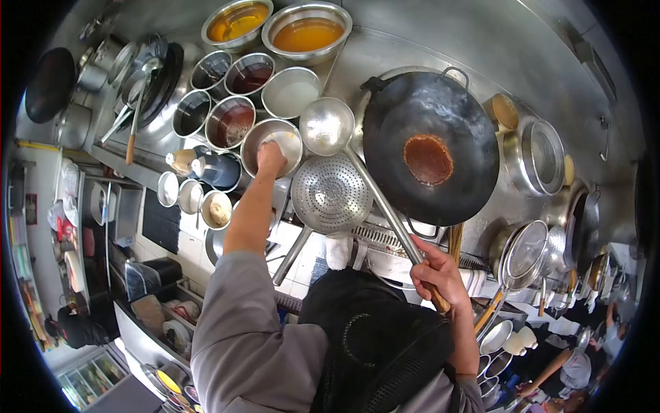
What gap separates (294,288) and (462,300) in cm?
134.9

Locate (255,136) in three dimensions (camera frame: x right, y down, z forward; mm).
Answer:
(-218, -202, 580)

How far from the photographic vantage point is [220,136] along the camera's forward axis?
60.4 cm

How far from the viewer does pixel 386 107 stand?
543 mm

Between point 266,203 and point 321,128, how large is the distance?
8.94 inches

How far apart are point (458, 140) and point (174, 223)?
204.2cm

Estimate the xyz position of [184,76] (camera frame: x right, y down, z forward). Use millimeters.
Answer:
(-623, -551, 619)

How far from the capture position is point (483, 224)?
672 mm

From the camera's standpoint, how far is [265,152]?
536mm

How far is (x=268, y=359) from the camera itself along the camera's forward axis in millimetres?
155

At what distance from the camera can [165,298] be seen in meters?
1.212

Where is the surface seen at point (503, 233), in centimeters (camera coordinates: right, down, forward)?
(65.7, 10.9, 59.1)

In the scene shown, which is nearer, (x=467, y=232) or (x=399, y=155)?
(x=399, y=155)

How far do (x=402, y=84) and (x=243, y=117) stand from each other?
496 mm

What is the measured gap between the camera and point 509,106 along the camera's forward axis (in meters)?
0.524

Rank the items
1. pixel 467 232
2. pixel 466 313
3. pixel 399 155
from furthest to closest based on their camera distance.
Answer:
1. pixel 467 232
2. pixel 399 155
3. pixel 466 313

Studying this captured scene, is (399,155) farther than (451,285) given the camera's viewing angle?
Yes

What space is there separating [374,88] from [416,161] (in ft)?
0.855

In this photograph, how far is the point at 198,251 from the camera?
1.587 meters

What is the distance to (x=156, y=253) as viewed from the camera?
146.8 cm

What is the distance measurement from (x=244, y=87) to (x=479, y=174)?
7.183 ft

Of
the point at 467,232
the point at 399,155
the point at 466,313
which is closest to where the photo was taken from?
the point at 466,313
